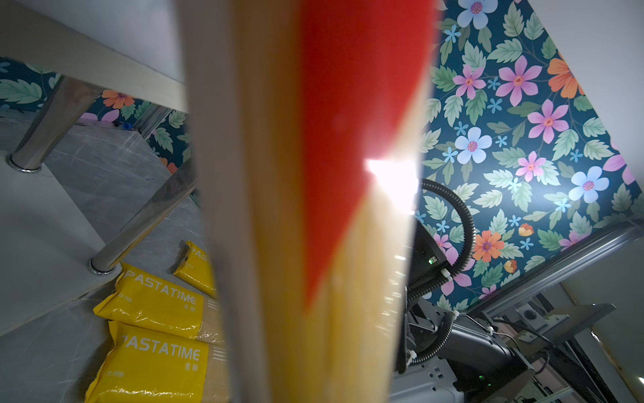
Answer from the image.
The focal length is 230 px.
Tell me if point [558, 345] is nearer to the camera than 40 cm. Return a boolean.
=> false
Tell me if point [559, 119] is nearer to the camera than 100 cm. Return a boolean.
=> true
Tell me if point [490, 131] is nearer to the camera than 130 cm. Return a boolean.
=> true
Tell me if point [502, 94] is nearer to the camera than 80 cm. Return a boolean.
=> true
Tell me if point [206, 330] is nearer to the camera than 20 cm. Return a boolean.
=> false
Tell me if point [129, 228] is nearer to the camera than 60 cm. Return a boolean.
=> true
